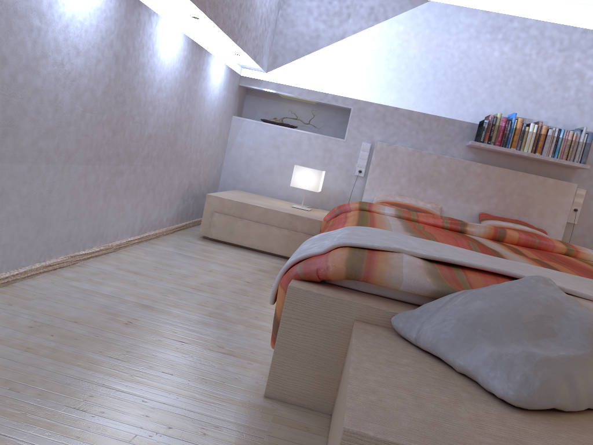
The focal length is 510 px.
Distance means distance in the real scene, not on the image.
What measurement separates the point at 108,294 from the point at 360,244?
113 cm

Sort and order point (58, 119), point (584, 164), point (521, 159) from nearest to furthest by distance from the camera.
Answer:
point (58, 119) < point (584, 164) < point (521, 159)

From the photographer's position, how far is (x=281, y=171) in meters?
4.55

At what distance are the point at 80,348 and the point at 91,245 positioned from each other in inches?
43.5

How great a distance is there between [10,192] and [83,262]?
67 cm

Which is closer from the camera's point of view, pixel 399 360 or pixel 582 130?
pixel 399 360

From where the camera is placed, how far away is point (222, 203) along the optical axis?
3689 millimetres

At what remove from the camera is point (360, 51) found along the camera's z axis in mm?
4355

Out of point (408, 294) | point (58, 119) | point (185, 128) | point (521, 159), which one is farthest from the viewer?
point (521, 159)

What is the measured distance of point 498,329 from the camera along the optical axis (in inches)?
50.5

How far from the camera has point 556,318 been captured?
52.6 inches

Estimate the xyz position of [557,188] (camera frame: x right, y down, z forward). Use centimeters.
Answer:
(211, -27, 415)

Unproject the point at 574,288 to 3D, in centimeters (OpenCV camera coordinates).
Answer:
(91, 22, 167)

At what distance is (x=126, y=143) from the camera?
8.99 ft

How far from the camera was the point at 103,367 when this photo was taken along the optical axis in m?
1.53

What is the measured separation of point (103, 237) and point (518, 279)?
207 centimetres

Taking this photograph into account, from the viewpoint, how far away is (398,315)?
146 cm

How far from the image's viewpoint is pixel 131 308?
2.06 meters

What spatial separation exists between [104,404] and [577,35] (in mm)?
4374

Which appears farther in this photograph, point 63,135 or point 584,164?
point 584,164

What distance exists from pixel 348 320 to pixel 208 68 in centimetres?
270

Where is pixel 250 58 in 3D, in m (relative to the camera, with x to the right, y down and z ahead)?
(-0.35, -1.25, 3.90)
